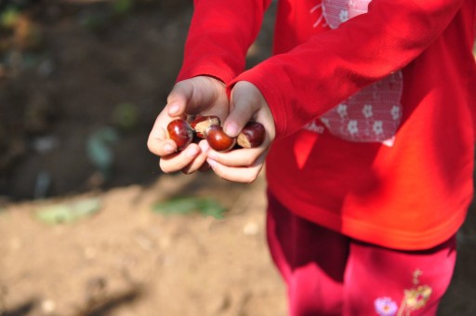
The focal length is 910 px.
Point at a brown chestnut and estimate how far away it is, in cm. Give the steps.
Location: (180, 133)
Opposite edges: (175, 119), (186, 146)
Size in pixels = sqrt((186 - 175)^2 + (146 - 119)^2) = 29 px
True size: about 2.8 cm
Distance from the camera = focal length * true size / size in pixels = 910 * 2.8 / 29 = 87.9 cm
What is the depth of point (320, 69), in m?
0.87
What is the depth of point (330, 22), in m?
1.01
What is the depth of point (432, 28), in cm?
90.9
